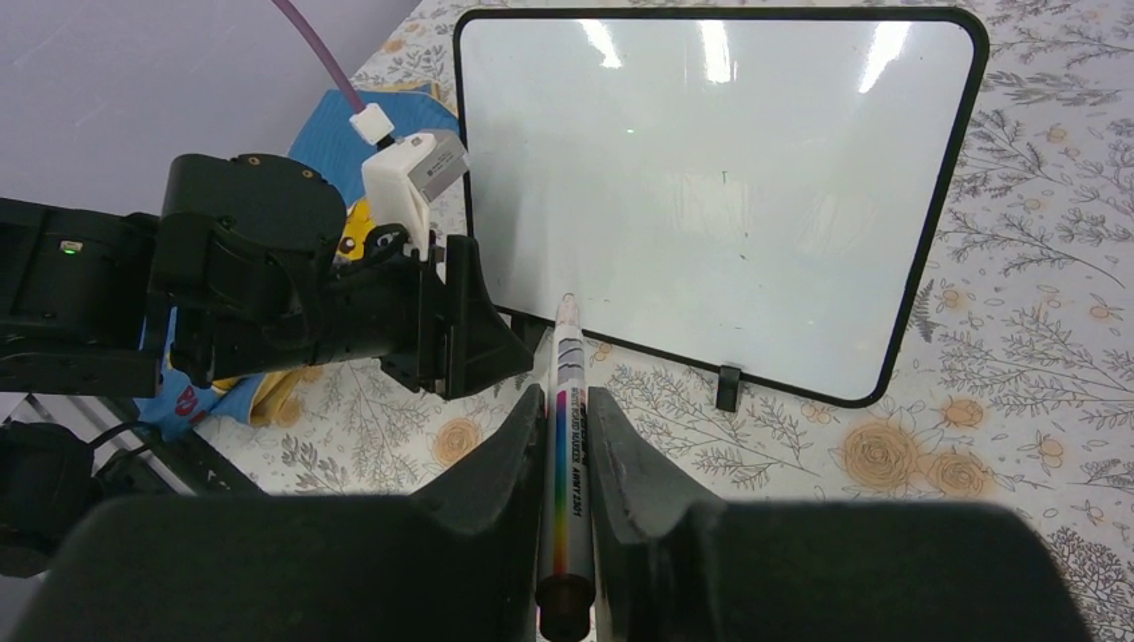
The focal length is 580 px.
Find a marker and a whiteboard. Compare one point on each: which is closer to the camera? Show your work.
Marker: at (564, 587), depth ≈ 8.9 cm
Whiteboard: at (714, 150), depth ≈ 32.2 cm
Comparison: 8.9 < 32.2
Answer: marker
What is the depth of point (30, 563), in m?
0.392
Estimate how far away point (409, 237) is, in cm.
33.4
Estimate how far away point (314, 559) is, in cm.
3.2
